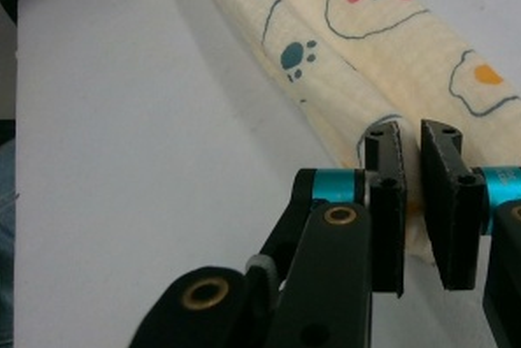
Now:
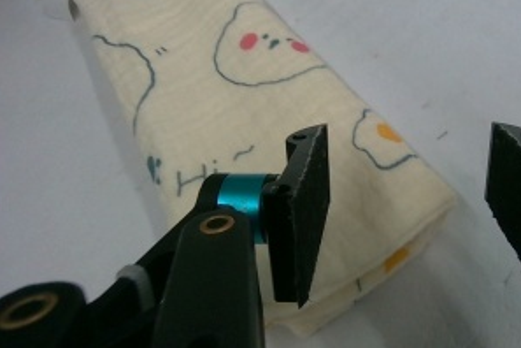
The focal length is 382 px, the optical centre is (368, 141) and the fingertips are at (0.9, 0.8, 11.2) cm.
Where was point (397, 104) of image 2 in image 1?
[508, 52]
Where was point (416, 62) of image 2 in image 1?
out of view
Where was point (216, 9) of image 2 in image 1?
out of view
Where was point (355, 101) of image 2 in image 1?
[455, 43]
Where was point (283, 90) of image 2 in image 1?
[387, 39]
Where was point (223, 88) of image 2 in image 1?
[335, 43]
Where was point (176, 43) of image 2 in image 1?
[288, 2]
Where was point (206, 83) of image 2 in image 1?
[318, 40]
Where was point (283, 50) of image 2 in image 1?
out of view
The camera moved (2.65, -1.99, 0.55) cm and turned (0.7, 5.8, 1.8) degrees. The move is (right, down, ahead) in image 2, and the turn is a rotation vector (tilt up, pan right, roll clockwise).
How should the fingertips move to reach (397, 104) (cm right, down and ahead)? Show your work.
In image 1: (508, 52)
Lens distortion: small
With the camera's turn undone = (508, 52) rotated by (-0.7, -5.8, -1.8) degrees = (463, 56)
Parallax in x = 463 - 397 = 66 px
Pixels from centre = 463 - 368 = 95 px
Depth = (focal length * move right - pixels from centre * move ahead) / parallax = (382 * 2.65 - 95 * 0.55) / 66 = (1012.3 - 52.25) / 66 = 960.05 / 66 = 14.5 cm
Right of the camera = (x - centre x) * depth / focal length = (397 - 368) * 14.5 / 382 = 1.1 cm
Down from the camera = (y - centre y) * depth / focal length = (104 - 141) * 14.5 / 382 = -1.4 cm
From the fingertips = (right, down, depth) - fingertips = (1.1, -1.4, 14.5) - (0.9, 0.8, 11.2) = (0.2, -2.2, 3.3) cm
Between the fingers? no
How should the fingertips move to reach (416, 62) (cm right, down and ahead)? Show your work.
In image 1: out of view, so can't triangulate
Depth: about 15.6 cm
Right of the camera = (x - centre x) * depth / focal length = (416 - 368) * 15.6 / 382 = 2.0 cm
Down from the camera = (y - centre y) * depth / focal length = (62 - 141) * 15.6 / 382 = -3.2 cm
From the fingertips = (right, down, depth) - fingertips = (2.0, -3.2, 15.6) - (0.9, 0.8, 11.2) = (1.1, -4.0, 4.4) cm
Between the fingers? no
